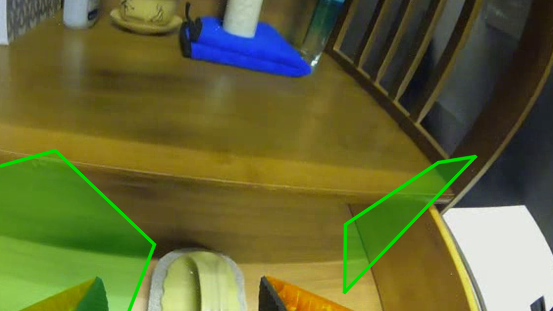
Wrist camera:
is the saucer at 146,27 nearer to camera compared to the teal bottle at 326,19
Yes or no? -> Yes.
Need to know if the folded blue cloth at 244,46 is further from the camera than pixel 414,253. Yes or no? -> Yes.
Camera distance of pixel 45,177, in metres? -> ~0.248 metres.
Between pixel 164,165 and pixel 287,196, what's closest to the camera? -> Pixel 164,165.
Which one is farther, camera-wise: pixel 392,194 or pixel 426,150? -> Pixel 426,150.
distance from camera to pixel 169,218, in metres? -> ~0.276 metres.
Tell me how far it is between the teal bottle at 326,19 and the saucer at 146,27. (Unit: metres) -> ~0.227 metres.
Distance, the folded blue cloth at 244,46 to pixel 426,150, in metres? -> ~0.227 metres.
